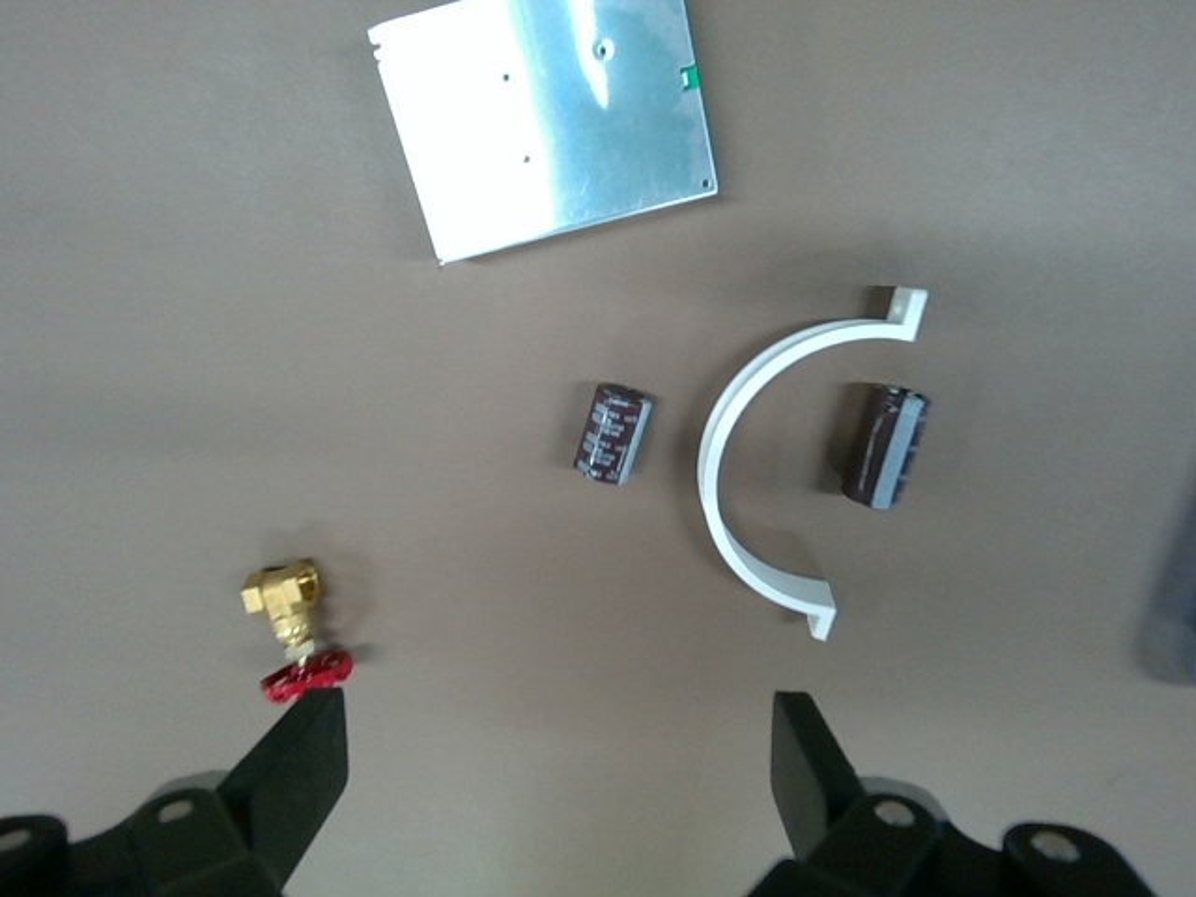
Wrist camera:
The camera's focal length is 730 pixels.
Query: Were the photo reflected across its vertical midline, where would the white arc bracket end up, right or left?
Result: left
Query: Should a planner that only sees the right half of the picture be able to grasp the white arc bracket?
Result: yes
